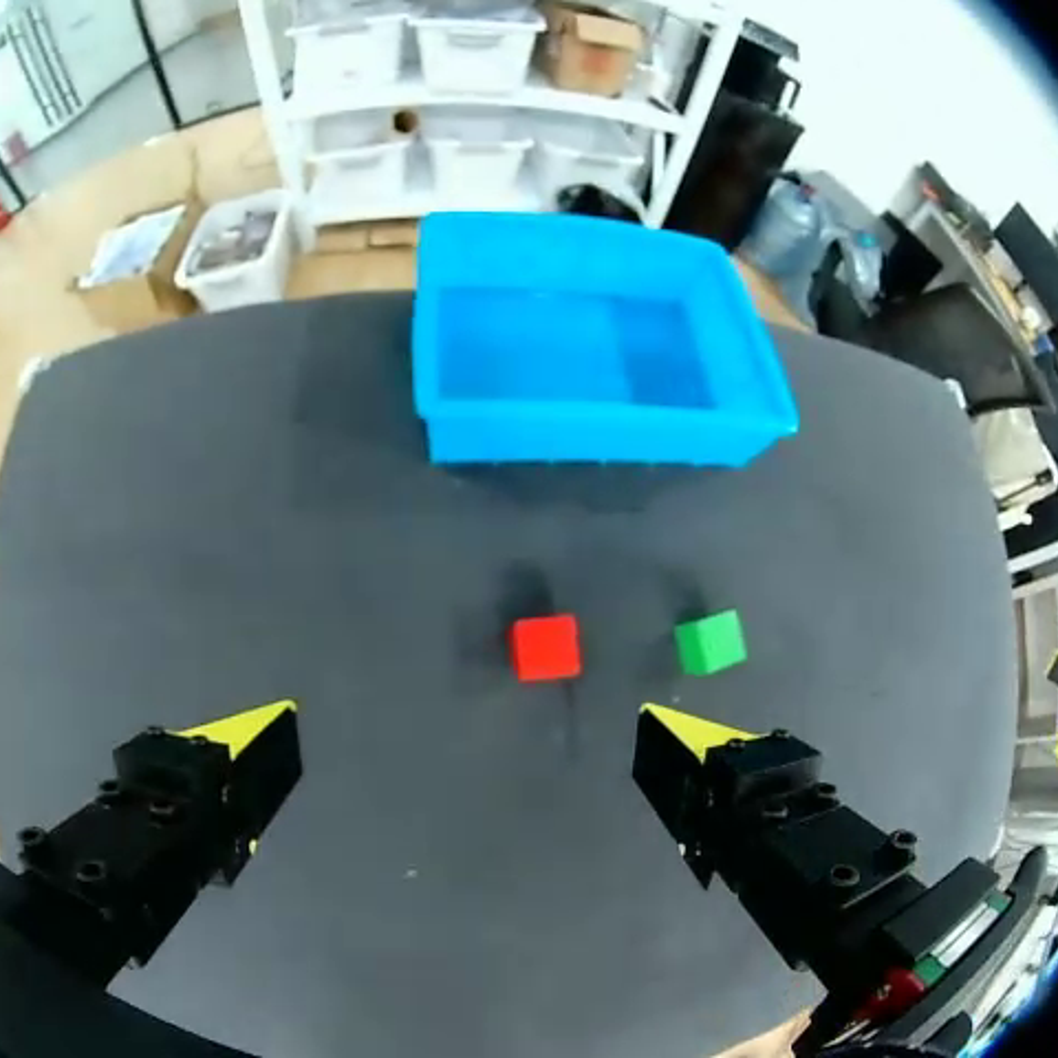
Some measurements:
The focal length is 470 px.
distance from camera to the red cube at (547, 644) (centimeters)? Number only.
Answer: 22.9
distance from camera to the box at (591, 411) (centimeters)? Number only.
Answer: 21.9
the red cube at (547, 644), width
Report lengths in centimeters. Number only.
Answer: 3.5
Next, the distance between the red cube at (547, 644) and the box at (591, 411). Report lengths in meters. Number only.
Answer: 0.119
